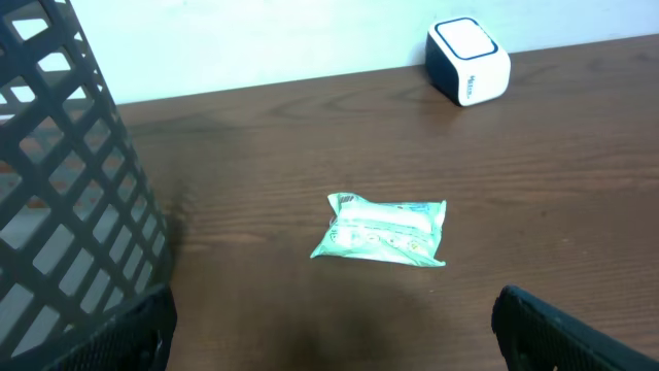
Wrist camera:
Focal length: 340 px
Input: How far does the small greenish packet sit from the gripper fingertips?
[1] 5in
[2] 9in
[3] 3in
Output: [2]
